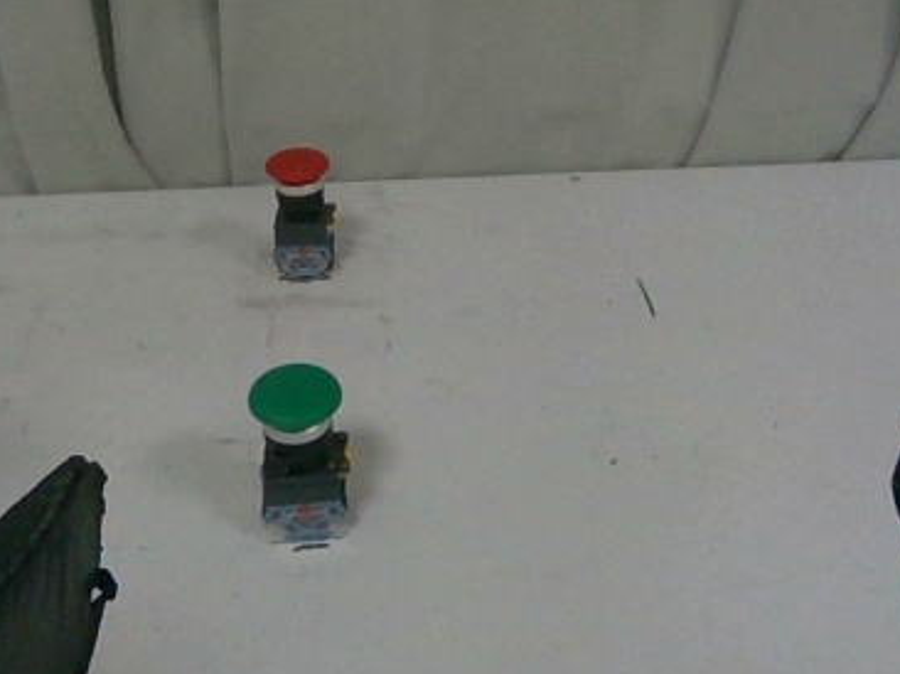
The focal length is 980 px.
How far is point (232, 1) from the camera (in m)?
0.620
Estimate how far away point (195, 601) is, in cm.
40.4
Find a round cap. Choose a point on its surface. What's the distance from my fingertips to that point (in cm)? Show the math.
Where the fingertips would meet: at (462, 461), depth ≈ 10.0 cm
Round cap: at (293, 399), depth ≈ 39.3 cm
Ahead = object depth − fingertip depth = 39.3 − 10.0 = 29.3 cm
Right of the fingertips ≈ -4.5 cm
Down from the fingertips ≈ 4.1 cm
Straight-line distance = √(ahead² + right² + down²) = √(29.3² + (-4.5)² + 4.1²) = 29.9 cm
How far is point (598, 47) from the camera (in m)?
0.655
